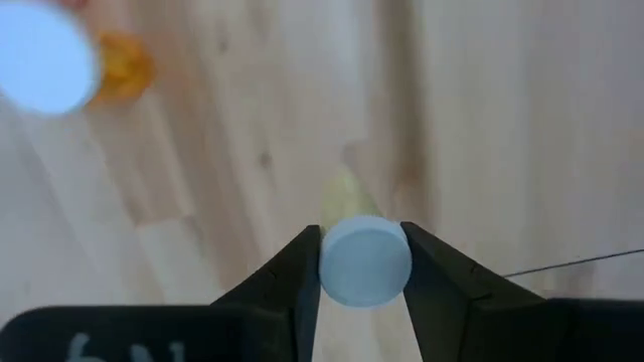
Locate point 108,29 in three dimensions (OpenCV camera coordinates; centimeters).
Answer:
(-12.8, -9.0, 18.9)

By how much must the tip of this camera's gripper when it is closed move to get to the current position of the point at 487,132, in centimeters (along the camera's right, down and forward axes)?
(7.6, -4.6, 6.3)

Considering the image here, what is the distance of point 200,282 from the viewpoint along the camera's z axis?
0.25 m

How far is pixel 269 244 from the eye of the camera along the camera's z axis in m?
0.24

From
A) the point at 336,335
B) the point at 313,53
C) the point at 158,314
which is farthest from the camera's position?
the point at 336,335

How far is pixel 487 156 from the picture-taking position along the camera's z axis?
17.7 centimetres

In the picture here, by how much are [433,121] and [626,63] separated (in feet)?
0.33

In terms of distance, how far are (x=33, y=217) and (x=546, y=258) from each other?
0.34 metres

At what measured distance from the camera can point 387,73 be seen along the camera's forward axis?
205mm

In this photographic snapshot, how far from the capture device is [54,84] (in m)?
0.14

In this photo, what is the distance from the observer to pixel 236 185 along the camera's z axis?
224 mm

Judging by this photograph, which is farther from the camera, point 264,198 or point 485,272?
point 264,198

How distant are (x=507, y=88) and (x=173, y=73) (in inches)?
7.55

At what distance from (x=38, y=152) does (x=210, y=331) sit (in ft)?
0.82

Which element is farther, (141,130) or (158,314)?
(141,130)

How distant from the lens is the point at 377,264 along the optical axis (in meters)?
0.09

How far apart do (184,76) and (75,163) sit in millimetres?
96

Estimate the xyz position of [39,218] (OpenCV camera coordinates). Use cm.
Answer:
(-20.0, 2.5, 22.4)

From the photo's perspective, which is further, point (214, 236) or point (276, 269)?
point (214, 236)

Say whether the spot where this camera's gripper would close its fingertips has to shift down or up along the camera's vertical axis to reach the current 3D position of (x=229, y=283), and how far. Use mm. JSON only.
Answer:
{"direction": "down", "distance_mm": 59}

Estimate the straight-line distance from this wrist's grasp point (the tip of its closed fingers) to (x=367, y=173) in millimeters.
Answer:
121

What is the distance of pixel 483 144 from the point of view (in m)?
0.17

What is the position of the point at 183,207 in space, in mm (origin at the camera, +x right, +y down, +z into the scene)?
(-100, 18, 227)

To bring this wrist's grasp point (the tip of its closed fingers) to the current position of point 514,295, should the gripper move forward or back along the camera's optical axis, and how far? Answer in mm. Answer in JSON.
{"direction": "back", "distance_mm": 49}

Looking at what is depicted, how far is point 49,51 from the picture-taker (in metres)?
0.13

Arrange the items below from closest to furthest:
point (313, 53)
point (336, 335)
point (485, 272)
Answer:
point (485, 272) < point (313, 53) < point (336, 335)

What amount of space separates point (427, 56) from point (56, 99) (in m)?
0.17
